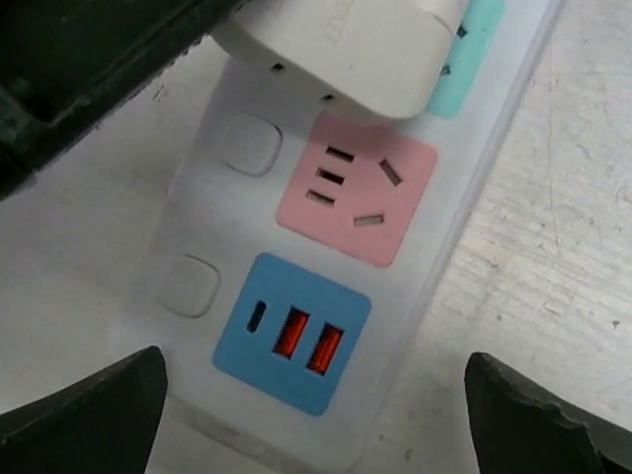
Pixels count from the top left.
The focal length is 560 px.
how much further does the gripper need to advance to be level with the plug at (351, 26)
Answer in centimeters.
Approx. 3.3cm.
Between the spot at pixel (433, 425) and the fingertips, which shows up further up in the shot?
The fingertips.
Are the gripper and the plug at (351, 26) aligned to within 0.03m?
Nope.
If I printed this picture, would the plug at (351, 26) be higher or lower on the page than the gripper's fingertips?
Higher.
